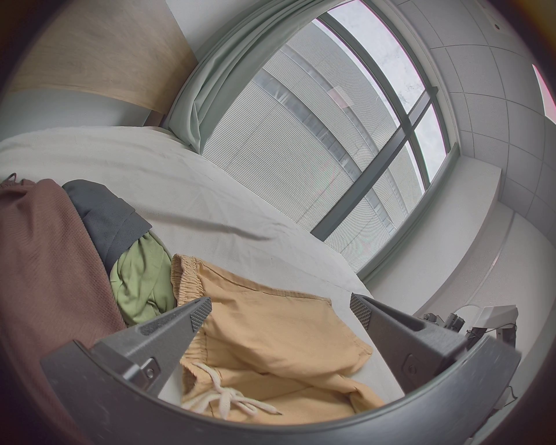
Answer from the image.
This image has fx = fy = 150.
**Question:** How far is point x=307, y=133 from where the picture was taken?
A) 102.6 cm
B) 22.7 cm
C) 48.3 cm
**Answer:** A)

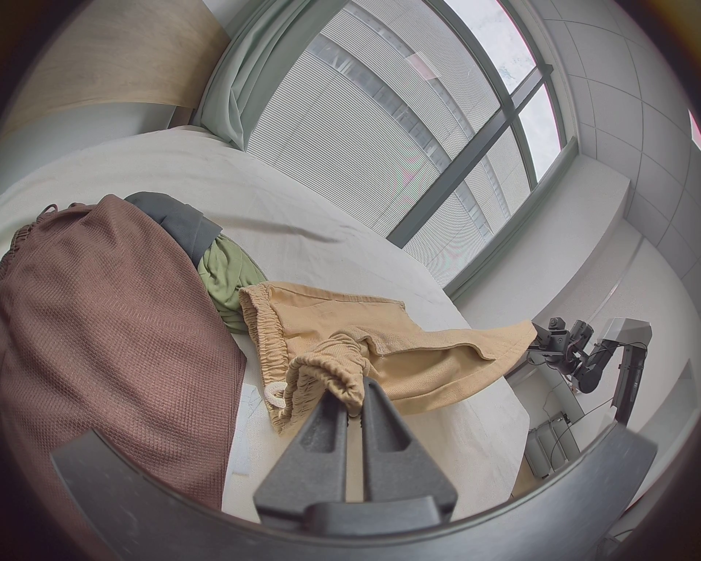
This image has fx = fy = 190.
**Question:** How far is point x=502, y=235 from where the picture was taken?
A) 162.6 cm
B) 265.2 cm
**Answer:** A)

